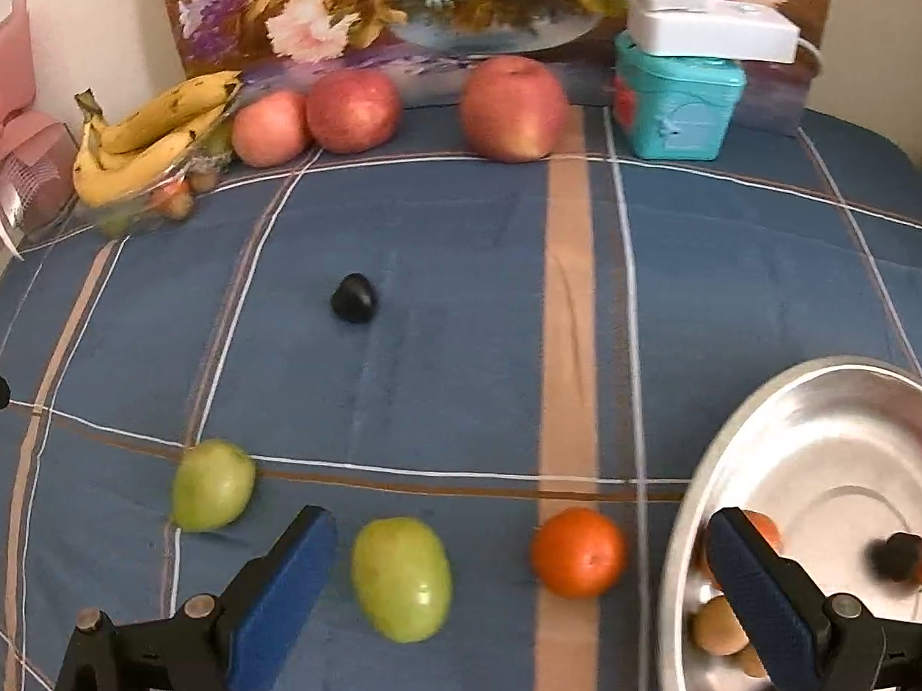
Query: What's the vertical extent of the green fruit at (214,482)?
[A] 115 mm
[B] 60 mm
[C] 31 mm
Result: C
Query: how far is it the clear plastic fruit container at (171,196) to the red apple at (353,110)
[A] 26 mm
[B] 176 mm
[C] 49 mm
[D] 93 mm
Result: B
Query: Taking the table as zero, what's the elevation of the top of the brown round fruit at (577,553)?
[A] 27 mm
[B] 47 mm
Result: A
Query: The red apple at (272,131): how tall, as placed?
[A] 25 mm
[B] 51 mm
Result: B
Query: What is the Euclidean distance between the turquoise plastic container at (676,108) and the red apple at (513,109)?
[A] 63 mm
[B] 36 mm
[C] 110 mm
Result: C
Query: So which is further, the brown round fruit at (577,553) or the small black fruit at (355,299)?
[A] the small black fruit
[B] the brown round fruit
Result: A
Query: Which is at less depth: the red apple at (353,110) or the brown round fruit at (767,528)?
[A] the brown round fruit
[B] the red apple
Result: A
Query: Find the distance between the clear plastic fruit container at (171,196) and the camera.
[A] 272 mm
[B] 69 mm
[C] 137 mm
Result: A
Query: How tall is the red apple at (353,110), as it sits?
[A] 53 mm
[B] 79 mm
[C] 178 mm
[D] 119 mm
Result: A
